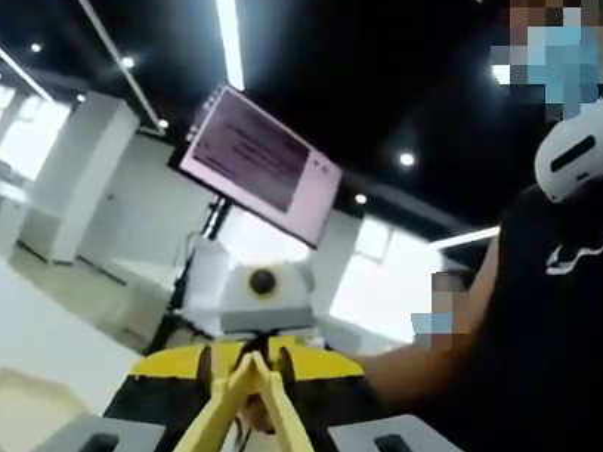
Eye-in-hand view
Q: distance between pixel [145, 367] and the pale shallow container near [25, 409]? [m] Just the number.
0.45
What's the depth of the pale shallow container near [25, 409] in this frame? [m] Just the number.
0.26
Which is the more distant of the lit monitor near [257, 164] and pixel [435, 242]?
pixel [435, 242]
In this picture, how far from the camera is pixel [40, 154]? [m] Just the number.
3.59
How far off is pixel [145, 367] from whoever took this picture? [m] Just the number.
0.08
